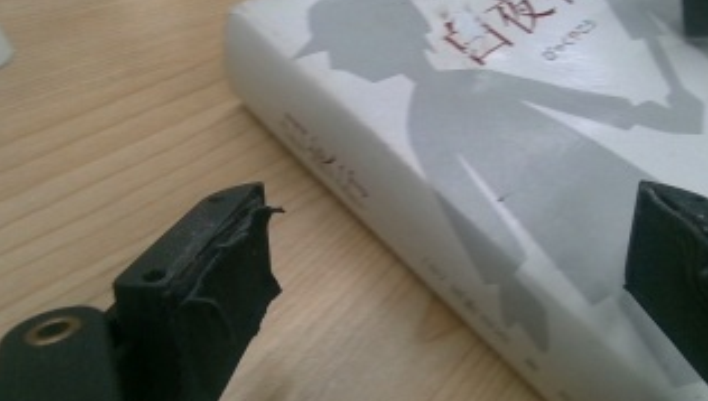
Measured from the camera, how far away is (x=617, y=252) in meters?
0.10

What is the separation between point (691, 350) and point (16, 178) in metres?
0.18

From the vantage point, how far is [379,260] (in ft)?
0.49

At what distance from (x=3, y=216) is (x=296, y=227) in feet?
0.27

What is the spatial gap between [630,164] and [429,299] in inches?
2.63

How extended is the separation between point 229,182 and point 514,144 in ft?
0.30

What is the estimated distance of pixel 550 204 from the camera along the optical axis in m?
0.10

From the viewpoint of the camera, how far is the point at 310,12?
15.2 cm

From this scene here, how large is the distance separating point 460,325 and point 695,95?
9.7cm

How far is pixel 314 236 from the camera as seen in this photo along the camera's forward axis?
154 mm

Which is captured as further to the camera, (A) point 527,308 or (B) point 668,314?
(A) point 527,308

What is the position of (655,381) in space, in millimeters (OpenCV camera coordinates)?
(55, 33, 84)

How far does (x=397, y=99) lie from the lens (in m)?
0.13

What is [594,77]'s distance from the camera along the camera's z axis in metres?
0.14

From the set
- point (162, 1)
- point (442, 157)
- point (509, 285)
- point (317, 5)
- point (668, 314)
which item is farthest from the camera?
point (162, 1)

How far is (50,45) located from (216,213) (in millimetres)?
152

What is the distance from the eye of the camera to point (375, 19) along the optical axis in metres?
0.15

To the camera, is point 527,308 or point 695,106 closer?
point 527,308

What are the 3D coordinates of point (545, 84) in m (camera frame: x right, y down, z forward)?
(0.054, -0.033, 0.132)

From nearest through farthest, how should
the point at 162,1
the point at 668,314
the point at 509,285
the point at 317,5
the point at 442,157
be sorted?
1. the point at 668,314
2. the point at 509,285
3. the point at 442,157
4. the point at 317,5
5. the point at 162,1

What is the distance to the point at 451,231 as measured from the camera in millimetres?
119

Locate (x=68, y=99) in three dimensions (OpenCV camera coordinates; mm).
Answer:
(-98, -35, 177)

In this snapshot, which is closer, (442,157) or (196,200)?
(442,157)
